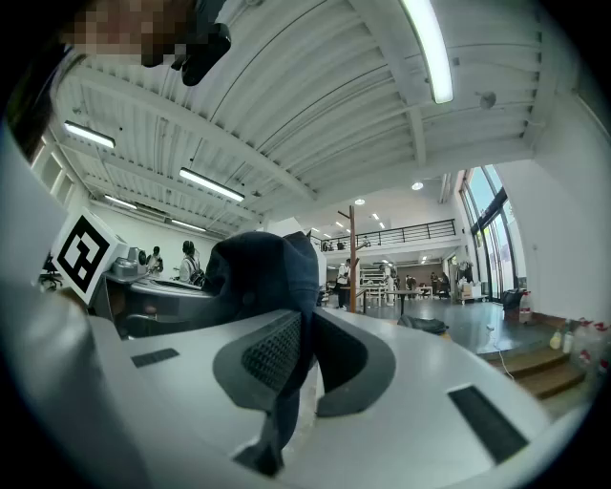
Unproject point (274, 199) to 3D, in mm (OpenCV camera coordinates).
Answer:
(-737, -984, 3239)

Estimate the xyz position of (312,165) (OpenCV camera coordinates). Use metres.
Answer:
(0.103, -1.203, 2.137)

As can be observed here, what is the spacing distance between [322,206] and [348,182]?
2.284 ft

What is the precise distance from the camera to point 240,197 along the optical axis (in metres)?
2.54

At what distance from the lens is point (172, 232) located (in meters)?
4.16

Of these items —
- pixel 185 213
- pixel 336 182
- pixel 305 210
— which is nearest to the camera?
pixel 336 182

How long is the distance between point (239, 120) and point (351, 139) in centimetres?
144.7

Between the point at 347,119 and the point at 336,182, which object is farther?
the point at 336,182

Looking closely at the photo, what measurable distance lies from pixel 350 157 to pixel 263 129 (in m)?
1.26

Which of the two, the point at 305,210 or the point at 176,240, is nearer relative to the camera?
the point at 305,210

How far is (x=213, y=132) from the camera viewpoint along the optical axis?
1.41 meters

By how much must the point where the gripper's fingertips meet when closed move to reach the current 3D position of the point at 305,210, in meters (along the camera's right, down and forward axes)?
(0.002, -0.714, 2.940)

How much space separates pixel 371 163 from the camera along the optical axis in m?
1.96

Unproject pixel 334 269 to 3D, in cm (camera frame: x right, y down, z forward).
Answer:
(131.8, 131.9, 654.7)

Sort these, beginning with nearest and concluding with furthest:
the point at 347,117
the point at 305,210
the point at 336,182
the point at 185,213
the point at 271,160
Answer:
the point at 347,117 < the point at 271,160 < the point at 336,182 < the point at 305,210 < the point at 185,213

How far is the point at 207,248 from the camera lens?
509.0 centimetres

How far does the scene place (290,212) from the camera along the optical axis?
3.32 m

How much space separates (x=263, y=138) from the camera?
1.68 metres

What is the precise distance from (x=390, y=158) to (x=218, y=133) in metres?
2.43

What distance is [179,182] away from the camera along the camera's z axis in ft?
8.36

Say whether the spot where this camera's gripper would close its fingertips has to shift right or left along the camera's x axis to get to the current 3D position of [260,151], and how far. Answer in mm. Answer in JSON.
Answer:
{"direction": "left", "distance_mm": 678}

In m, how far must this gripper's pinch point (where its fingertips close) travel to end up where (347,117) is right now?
1.96

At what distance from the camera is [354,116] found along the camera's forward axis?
1.29 meters

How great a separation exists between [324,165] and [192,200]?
11.910ft

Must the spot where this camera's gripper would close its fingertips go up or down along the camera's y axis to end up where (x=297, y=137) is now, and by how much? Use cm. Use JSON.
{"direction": "up", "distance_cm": 141.9}

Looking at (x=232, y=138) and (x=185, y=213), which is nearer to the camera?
(x=232, y=138)

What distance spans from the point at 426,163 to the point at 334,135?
1380 mm
